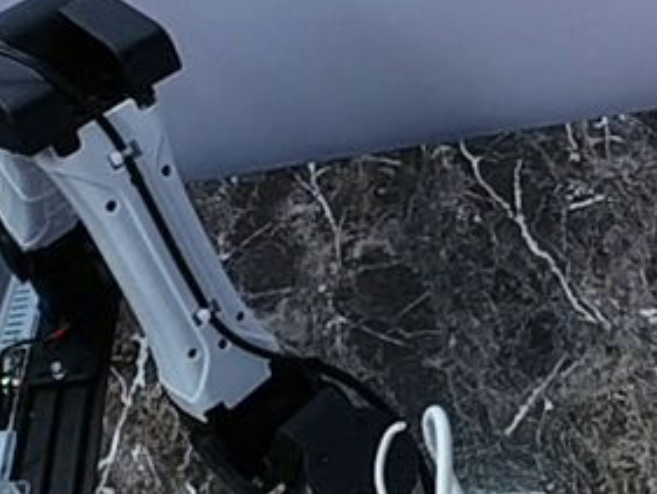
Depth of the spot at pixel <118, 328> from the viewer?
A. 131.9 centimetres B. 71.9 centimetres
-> B
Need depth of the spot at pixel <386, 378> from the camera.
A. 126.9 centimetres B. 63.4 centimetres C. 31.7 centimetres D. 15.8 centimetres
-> B
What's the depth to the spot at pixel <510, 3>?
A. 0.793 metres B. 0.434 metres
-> A
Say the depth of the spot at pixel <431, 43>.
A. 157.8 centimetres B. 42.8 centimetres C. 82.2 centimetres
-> C
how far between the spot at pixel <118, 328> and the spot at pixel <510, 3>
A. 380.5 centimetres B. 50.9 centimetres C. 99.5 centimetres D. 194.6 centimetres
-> B
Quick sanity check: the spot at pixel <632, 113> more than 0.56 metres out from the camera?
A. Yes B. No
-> A
